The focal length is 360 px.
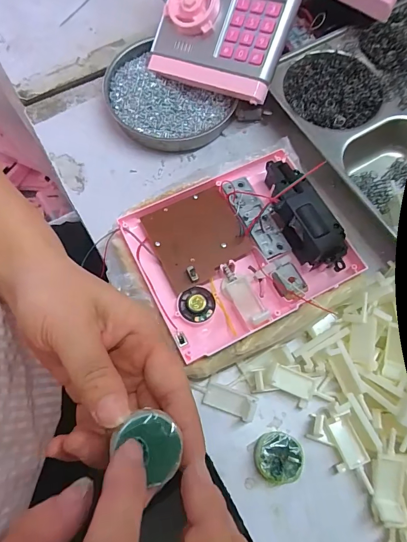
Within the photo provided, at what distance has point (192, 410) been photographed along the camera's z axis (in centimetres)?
18.2

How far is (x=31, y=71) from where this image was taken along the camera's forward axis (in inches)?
15.49

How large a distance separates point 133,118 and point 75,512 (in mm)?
333

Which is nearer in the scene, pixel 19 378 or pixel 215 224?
pixel 19 378

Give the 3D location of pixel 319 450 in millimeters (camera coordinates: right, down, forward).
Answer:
(90, 139, 280)

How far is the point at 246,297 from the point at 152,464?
15.1 cm

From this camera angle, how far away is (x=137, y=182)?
36.0cm

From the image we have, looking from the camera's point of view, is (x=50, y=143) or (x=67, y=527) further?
(x=50, y=143)

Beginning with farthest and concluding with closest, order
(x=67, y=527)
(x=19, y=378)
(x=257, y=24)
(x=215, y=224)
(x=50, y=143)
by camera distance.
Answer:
(x=50, y=143) > (x=257, y=24) > (x=215, y=224) > (x=19, y=378) > (x=67, y=527)

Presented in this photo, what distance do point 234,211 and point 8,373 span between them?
20.6 centimetres

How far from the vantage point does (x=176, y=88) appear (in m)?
0.38

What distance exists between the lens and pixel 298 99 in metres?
0.35

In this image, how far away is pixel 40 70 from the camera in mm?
394

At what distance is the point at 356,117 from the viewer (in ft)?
1.14

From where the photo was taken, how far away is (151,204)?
301 mm

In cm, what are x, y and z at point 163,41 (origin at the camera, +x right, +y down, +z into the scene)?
(-4.0, -23.0, 36.3)

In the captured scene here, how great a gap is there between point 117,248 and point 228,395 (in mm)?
148

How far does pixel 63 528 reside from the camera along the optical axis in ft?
0.46

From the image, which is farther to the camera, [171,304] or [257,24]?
[257,24]

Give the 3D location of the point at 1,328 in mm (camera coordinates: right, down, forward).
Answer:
(-132, 37, 235)

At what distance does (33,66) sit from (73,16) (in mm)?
82

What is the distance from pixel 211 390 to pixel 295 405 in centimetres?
6.8

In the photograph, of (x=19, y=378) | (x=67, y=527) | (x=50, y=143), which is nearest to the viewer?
(x=67, y=527)
